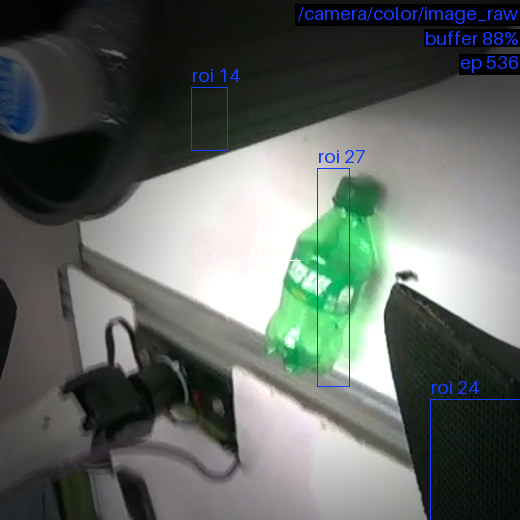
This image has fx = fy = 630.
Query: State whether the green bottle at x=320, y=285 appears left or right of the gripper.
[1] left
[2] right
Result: 2
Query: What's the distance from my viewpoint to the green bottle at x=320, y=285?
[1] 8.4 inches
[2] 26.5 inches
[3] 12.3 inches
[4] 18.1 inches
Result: 4
